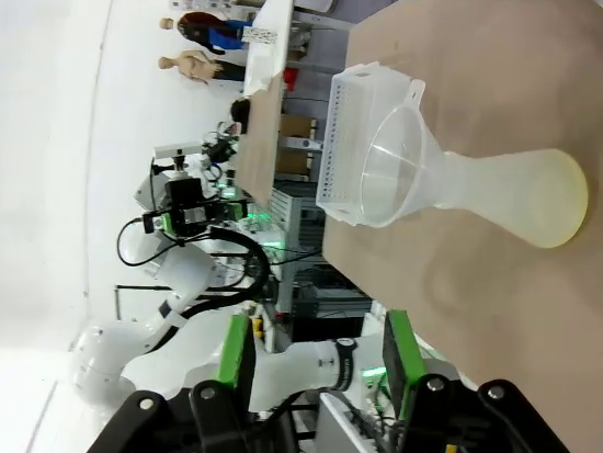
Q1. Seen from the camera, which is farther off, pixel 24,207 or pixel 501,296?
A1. Pixel 24,207.

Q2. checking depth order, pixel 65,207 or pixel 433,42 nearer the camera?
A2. Pixel 433,42.

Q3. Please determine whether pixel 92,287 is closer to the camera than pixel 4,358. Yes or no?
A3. No.

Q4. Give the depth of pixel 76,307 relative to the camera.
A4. 13.1 feet.

